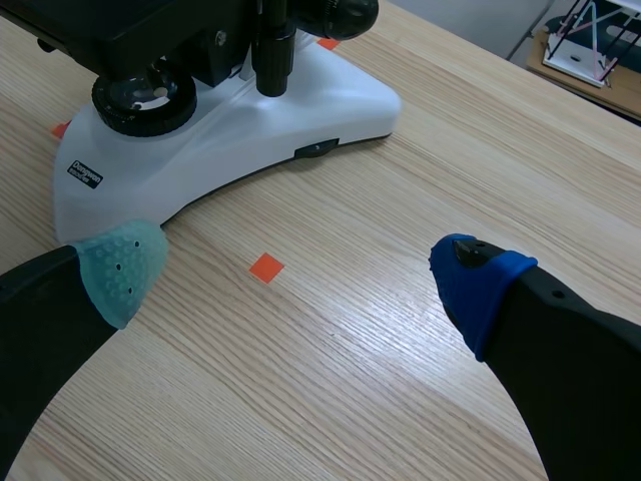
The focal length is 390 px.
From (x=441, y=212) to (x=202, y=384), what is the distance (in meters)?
0.23

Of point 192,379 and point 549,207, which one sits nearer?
point 192,379

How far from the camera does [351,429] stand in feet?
0.82

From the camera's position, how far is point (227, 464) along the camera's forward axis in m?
0.23

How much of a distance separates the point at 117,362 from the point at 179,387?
0.04 m

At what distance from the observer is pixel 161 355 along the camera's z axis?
257 mm

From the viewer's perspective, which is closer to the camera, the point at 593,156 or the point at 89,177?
the point at 89,177

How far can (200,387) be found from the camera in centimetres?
25.1

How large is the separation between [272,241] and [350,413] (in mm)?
138

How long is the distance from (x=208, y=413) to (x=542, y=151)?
1.286ft

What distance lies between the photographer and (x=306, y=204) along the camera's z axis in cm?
33.1

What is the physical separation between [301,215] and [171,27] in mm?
186

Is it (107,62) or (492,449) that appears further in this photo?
(492,449)

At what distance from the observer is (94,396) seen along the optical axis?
0.786 feet

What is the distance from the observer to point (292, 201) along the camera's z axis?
0.33 m

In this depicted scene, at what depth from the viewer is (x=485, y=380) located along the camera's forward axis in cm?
27.9

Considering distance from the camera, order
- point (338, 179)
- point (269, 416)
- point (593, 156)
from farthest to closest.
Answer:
point (593, 156) > point (338, 179) > point (269, 416)

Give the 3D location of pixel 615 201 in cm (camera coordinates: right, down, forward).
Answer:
(28.6, -3.6, 38.4)

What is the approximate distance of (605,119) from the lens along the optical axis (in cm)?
44.3

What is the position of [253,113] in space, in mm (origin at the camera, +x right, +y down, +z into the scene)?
(-55, -93, 293)

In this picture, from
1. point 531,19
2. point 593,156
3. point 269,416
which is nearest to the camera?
point 269,416

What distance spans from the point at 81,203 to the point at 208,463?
0.18 metres

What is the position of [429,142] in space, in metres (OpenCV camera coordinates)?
(0.101, -0.094, 0.387)
